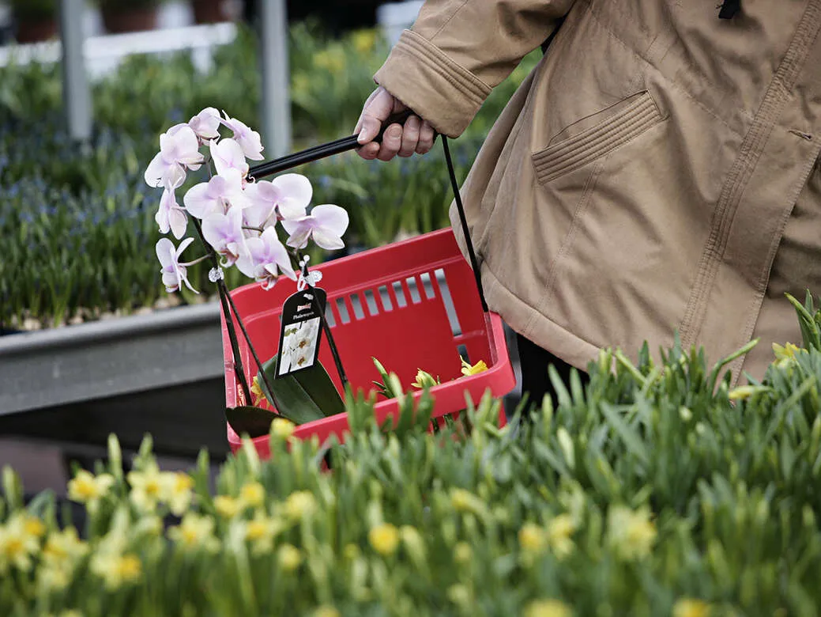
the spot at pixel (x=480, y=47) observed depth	7 ft
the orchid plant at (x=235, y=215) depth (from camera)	7 ft
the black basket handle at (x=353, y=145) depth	7 ft
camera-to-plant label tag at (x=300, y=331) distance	7 ft
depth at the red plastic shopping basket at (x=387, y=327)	8 ft
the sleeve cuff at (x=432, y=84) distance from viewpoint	7 ft
